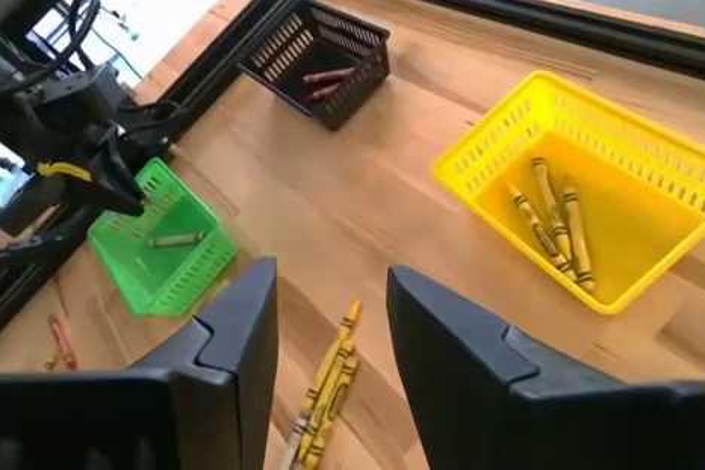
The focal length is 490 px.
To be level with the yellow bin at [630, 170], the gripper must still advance 22.7 centimeters.
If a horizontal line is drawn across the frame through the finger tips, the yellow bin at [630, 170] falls above it.
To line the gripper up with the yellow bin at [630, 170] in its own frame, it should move 21.9 centimeters right and 4.4 centimeters down.
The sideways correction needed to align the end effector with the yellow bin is 21.9 centimeters right.
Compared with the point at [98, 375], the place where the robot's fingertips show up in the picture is higher.
